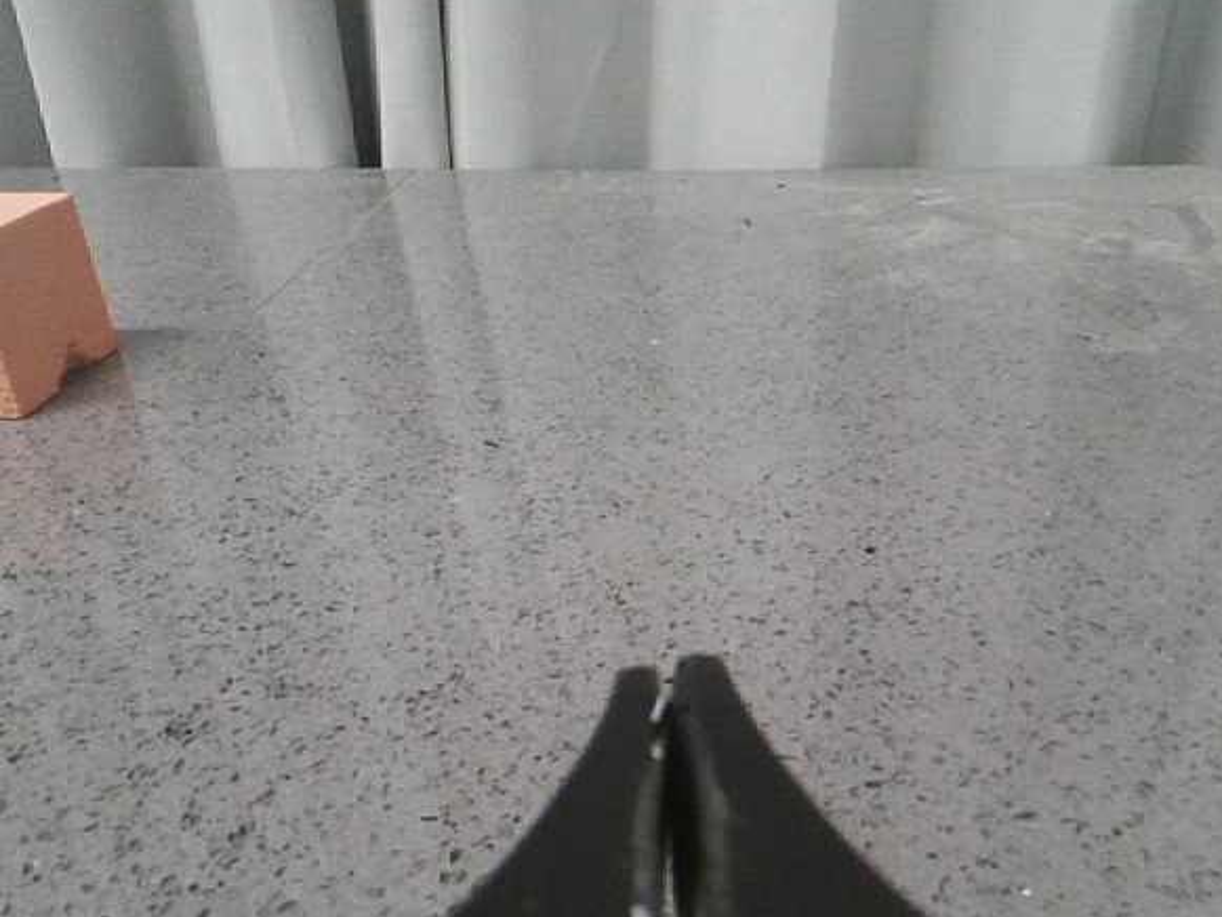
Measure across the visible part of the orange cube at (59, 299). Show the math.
True span ≈ 6.9 cm
Endpoints: (59, 192), (59, 390)
Span in pixels = 390 - 192 = 198 px
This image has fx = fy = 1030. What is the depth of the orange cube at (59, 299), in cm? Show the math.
Depth = focal length × true span / span in pixels = 1030 × 6.9 / 198 = 35.9 cm
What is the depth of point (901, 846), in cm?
19.0
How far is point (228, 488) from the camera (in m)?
0.306
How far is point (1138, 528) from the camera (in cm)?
28.1
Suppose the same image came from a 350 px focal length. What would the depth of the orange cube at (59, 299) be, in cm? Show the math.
Depth = focal length × true span / span in pixels = 350 × 6.9 / 198 = 12.2 cm
